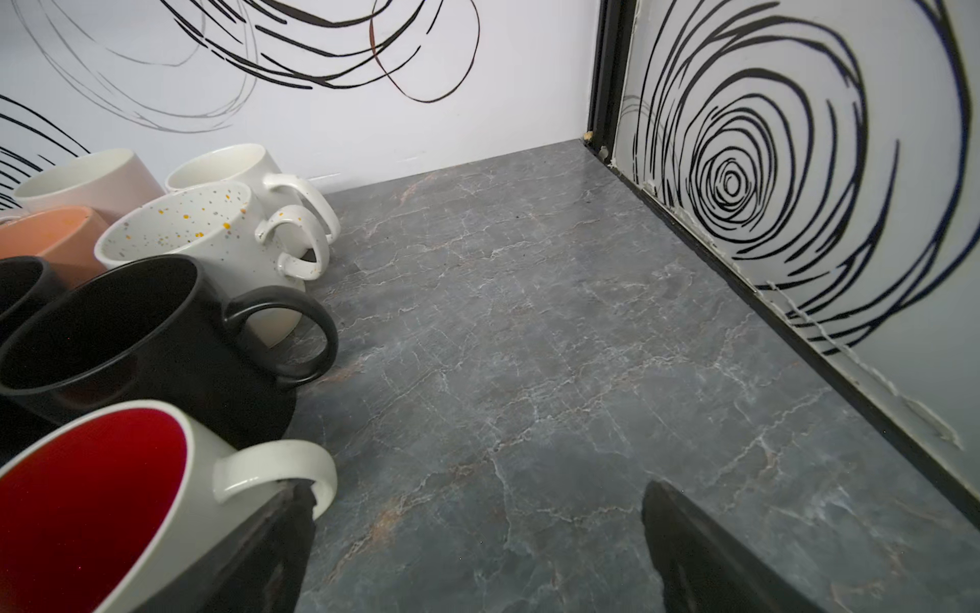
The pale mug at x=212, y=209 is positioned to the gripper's left.
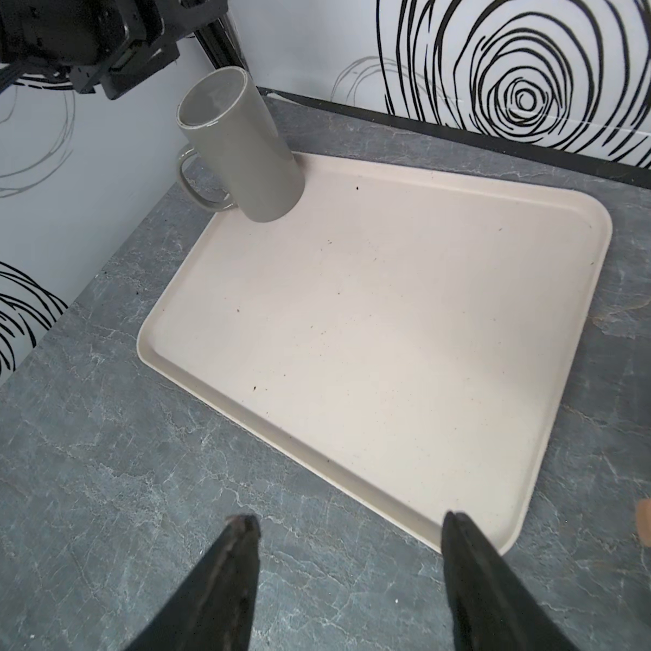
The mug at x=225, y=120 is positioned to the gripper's left.
